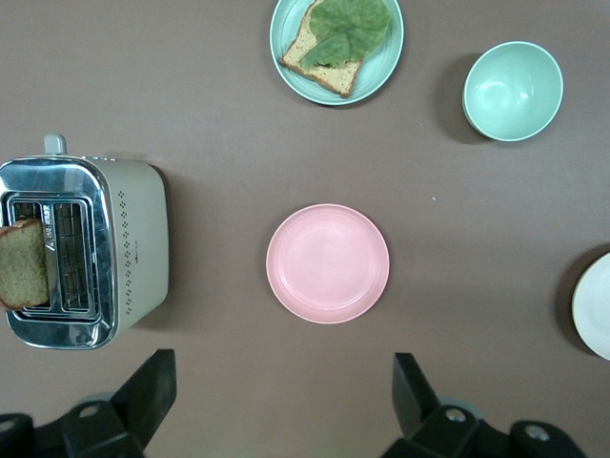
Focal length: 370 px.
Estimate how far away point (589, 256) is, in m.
0.589
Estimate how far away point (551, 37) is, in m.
0.549
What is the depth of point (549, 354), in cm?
61.6
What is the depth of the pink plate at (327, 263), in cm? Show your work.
True size ≈ 20.2 cm
Opposite edges: (266, 263), (389, 263)
Apparent size = 389 - 266 = 123 px
Distance = focal length × true size / apparent size = 370 × 20.2 / 123 = 60.8 cm
